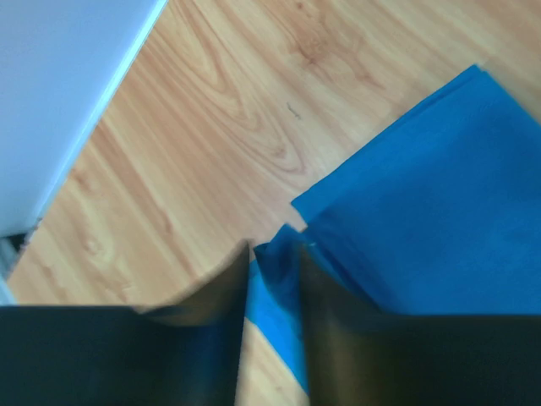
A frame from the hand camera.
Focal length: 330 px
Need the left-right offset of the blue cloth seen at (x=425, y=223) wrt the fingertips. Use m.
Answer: 0.082 m right, more or less.
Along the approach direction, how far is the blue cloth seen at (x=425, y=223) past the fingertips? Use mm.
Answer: 27 mm or so.
